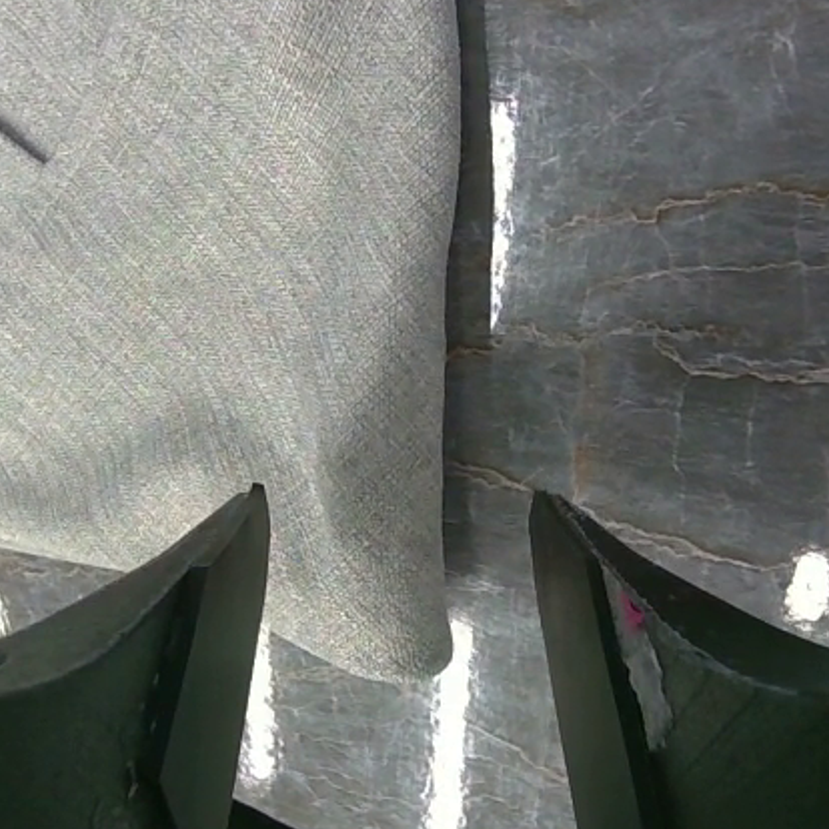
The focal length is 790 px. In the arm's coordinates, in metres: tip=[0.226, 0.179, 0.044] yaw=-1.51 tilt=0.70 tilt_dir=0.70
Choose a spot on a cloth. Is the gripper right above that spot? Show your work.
Cloth: pixel (117, 177)
Where the gripper would land: (429, 482)
Error right in the image: about -0.089 m
Error up in the image: about 0.058 m
Image right, in the arm's axes = (cos(yaw), sin(yaw)) = (cos(-1.51), sin(-1.51)) = (0.061, -0.998)
Image up, in the arm's axes = (-sin(yaw), cos(yaw)) = (0.998, 0.061)
Move = error right * image right + error up * image up = -0.089 * (0.061, -0.998) + 0.058 * (0.998, 0.061) = (0.052, 0.092) m
New position = tip + move = (0.226, 0.179) + (0.052, 0.092) = (0.278, 0.271) m
Distance to move = sqrt(0.052^2 + 0.092^2) = 0.106 m
Lined up (within 0.02 m)? 0.106 >= 0.02, so no
